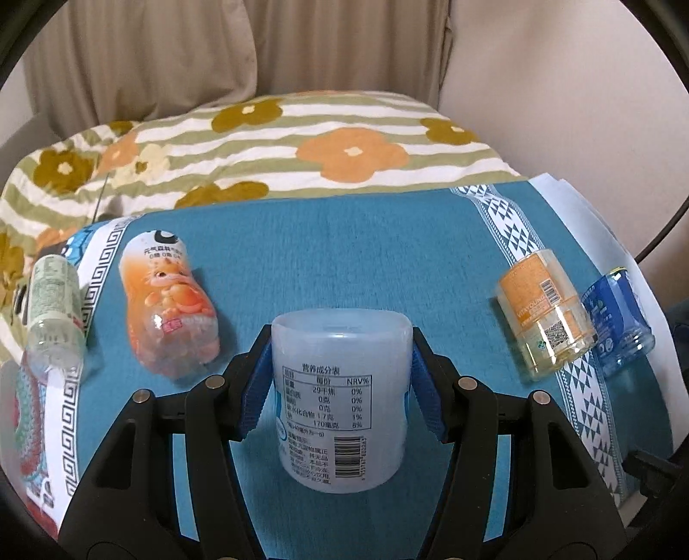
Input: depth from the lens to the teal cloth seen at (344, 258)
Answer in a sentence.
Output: The range from the camera to the teal cloth seen at (344, 258) is 21.2cm.
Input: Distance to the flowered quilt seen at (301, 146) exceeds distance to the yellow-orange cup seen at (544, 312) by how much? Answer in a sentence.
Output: The depth gap between the yellow-orange cup seen at (544, 312) and the farther flowered quilt seen at (301, 146) is 54.1cm.
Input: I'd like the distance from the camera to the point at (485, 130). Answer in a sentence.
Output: The camera sees the point at (485, 130) at a depth of 89.2cm.
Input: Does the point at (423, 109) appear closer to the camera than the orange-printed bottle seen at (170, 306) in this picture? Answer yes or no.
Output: no
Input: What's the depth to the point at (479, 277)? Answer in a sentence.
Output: Along the camera's viewing axis, the point at (479, 277) is 20.6cm out.
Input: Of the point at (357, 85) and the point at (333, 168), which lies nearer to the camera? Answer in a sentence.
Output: Of the point at (333, 168) and the point at (357, 85), the one nearer the lens is the point at (333, 168).
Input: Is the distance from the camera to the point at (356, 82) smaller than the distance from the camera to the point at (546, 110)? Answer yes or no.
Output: no
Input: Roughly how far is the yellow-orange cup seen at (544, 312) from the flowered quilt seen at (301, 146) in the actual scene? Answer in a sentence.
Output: distance from the yellow-orange cup seen at (544, 312) to the flowered quilt seen at (301, 146) is roughly 69.1cm
